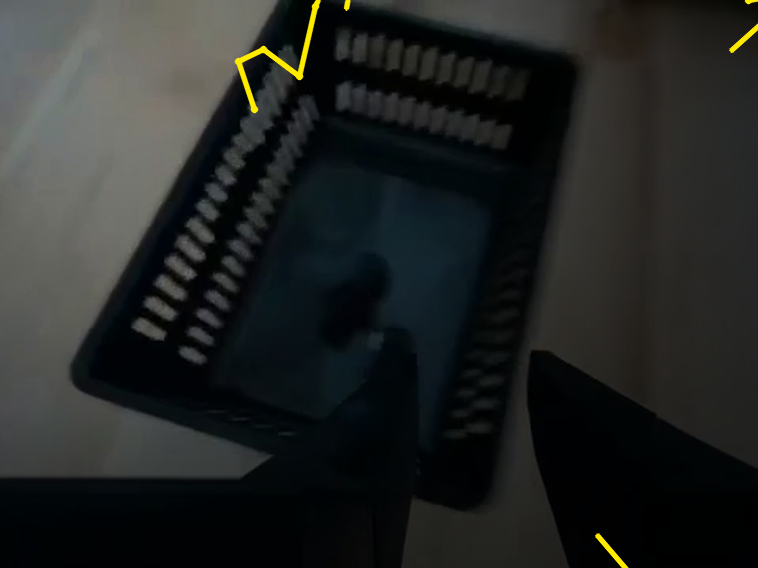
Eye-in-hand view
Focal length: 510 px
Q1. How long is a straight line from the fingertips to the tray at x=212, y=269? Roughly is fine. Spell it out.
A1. eleven centimetres

